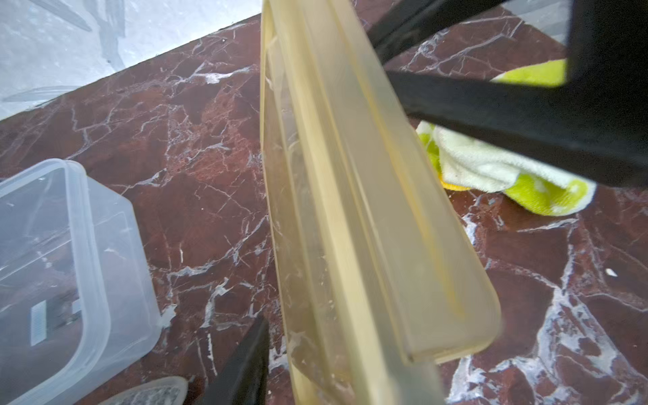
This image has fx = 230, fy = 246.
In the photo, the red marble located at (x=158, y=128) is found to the left of the gripper.
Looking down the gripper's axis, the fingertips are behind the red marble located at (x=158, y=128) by 246 millimetres.
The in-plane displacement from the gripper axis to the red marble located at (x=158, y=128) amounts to 216 millimetres left and 33 millimetres up.
